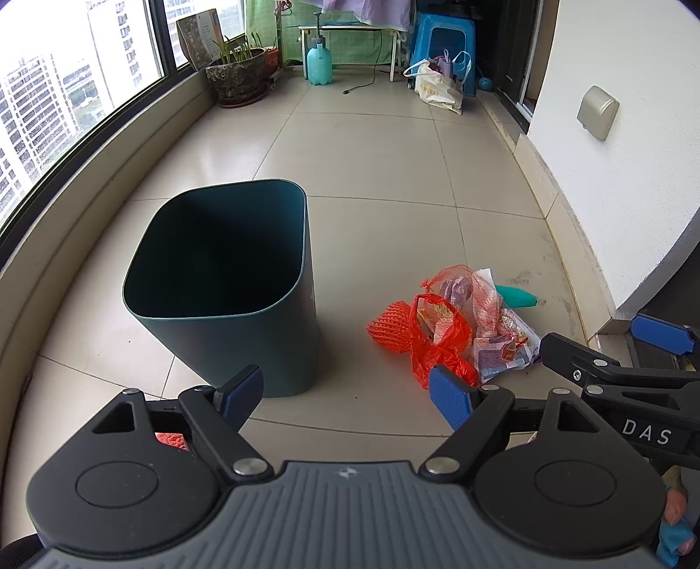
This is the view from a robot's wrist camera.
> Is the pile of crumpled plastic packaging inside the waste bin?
No, the pile of crumpled plastic packaging is lying on the floor.
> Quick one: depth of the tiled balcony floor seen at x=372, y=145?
103.3 cm.
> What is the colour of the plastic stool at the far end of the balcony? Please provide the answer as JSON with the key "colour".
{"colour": "blue"}
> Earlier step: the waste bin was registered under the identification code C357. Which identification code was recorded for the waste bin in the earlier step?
Code C357
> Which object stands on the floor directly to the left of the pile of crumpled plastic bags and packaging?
A large, open waste bin stands to the left of the pile.
